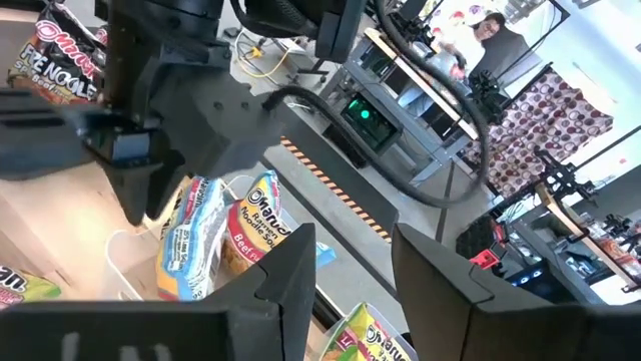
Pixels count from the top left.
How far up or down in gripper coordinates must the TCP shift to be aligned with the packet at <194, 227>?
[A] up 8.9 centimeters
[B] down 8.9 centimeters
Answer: B
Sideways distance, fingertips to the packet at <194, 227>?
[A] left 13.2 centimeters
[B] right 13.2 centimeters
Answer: A
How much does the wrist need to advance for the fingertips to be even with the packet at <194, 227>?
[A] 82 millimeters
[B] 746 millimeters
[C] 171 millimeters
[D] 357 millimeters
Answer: C
